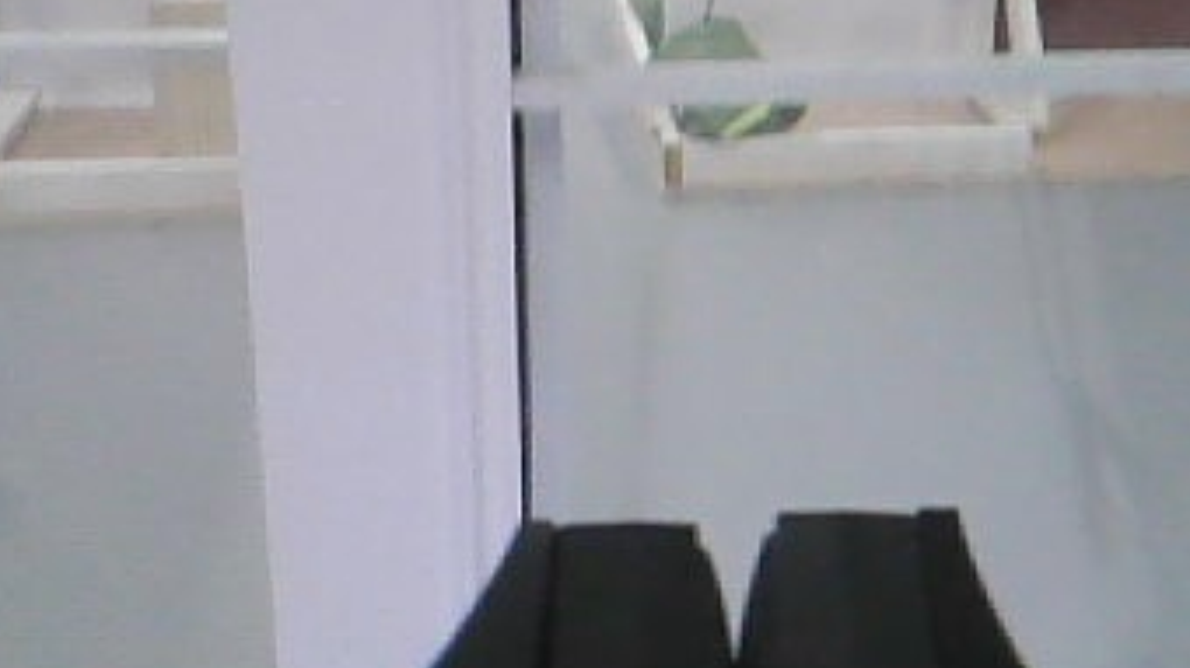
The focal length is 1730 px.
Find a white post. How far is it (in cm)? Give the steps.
Location: (369, 131)
Edge pixels: (236, 120), (509, 106)
Size in pixels = sqrt((509 - 236)^2 + (120 - 106)^2) = 273 px
True size: about 7.5 cm
Depth = focal length * true size / size in pixels = 1730 * 7.5 / 273 = 47.5 cm
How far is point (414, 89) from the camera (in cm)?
48.4
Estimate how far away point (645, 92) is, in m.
0.503
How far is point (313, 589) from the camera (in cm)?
54.3
